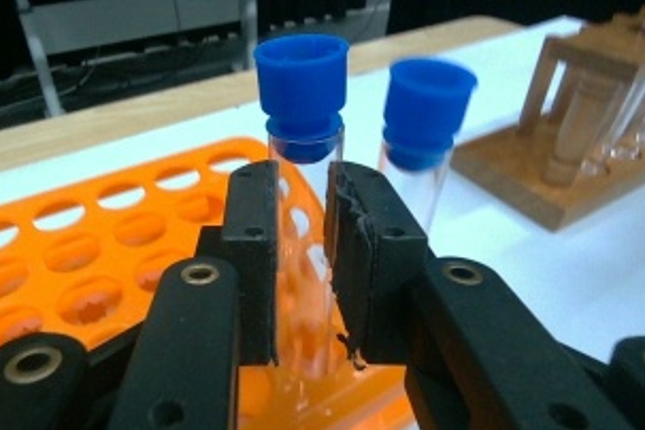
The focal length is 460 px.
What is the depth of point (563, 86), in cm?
26.3
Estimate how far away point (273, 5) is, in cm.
227.7
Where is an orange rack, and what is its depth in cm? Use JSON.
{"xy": [52, 262], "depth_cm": 14.6}
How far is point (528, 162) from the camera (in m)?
0.24
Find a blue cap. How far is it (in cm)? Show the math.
Pixel: (431, 86)
Edge pixels: (420, 169), (435, 61)
Apparent size = sqrt((435 - 420)**2 + (169 - 61)**2) = 109 px
Actual size ~ 2.1 cm
Depth = focal length * actual size / apparent size = 460 * 2.1 / 109 = 8.9 cm
